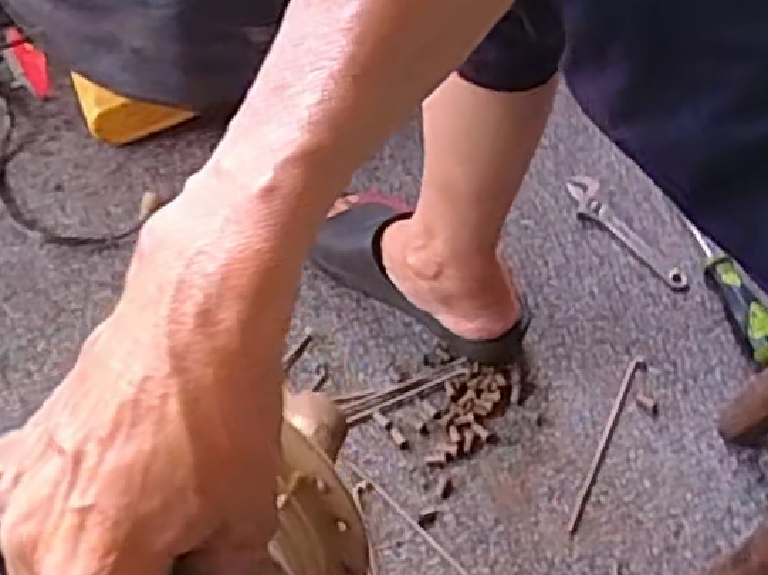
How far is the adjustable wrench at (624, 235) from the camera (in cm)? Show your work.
Edges: (568, 179), (680, 293)
True span across the view ≈ 14.7 cm
Span in pixels = √((680 − 568)² + (293 − 179)²) = 160 px
Focal length ≈ 890 px
Depth = focal length × true span ÷ span in pixels = 890 × 14.7 ÷ 160 = 81.8 cm
